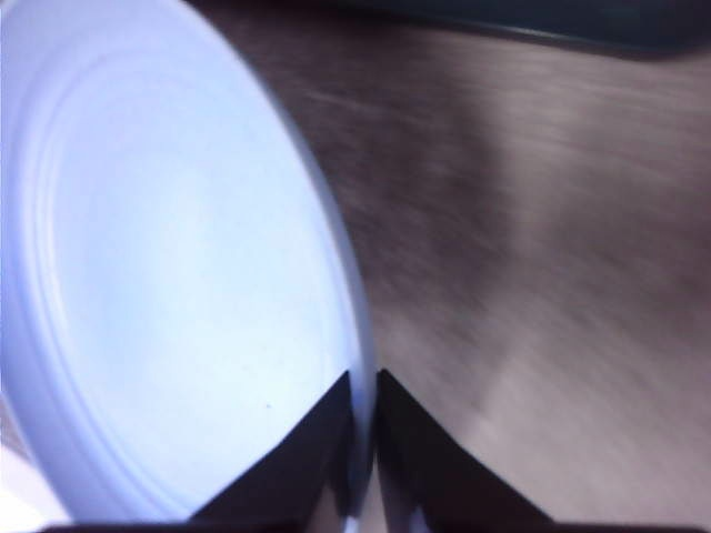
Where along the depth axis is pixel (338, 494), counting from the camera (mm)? 82 millimeters or so.
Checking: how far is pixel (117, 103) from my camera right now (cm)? 14.9 centimeters.
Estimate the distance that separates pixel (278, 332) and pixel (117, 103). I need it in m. That's roughly 0.083 meters.
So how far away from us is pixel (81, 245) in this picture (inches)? I'd say 7.3 inches.
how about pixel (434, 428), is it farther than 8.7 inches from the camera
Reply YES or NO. NO
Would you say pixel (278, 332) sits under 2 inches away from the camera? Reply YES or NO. NO
